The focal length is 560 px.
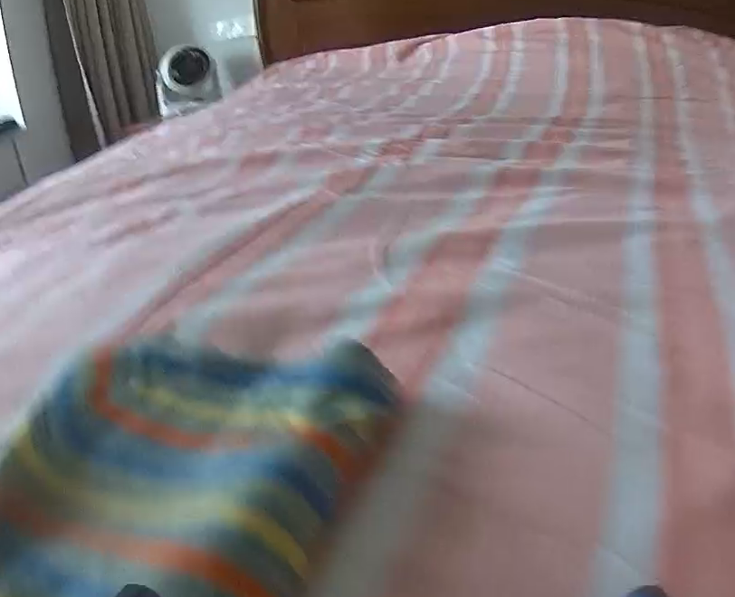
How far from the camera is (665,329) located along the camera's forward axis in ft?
1.13

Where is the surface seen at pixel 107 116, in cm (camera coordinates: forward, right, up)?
(213.2, -109.6, 84.1)

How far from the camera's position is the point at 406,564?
0.21m

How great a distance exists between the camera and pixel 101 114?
211.5 centimetres

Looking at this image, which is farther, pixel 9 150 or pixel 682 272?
pixel 9 150

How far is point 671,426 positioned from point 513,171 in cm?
46.7

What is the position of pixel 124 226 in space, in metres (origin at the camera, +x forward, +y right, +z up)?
(0.618, -0.286, 0.097)

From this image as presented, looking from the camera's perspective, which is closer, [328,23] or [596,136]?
[596,136]

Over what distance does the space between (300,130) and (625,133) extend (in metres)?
0.57

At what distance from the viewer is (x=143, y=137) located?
1.14 m

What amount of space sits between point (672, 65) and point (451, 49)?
58.1cm

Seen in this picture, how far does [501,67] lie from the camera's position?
1256 millimetres

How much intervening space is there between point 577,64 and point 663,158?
526 millimetres

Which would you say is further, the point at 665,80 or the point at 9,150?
the point at 9,150

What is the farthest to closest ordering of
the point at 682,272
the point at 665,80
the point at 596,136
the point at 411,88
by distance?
the point at 411,88
the point at 665,80
the point at 596,136
the point at 682,272

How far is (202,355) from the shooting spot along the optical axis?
1.082 feet

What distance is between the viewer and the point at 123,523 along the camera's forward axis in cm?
21.5

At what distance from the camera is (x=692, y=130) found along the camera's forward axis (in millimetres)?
946

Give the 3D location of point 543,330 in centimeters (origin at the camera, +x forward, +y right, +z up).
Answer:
(35.0, 11.4, -1.8)

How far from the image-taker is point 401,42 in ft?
4.97

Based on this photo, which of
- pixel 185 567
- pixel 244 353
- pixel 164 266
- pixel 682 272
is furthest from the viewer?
pixel 164 266

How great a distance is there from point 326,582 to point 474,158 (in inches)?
24.79

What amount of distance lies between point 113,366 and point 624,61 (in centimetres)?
125.0
